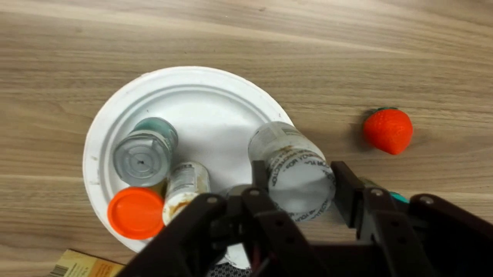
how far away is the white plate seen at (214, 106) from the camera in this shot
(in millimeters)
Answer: 281 mm
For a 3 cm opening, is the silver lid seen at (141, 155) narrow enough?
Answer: No
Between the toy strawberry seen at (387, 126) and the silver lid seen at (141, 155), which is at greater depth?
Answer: The toy strawberry
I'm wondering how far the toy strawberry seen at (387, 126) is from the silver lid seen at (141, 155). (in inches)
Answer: 8.8 in
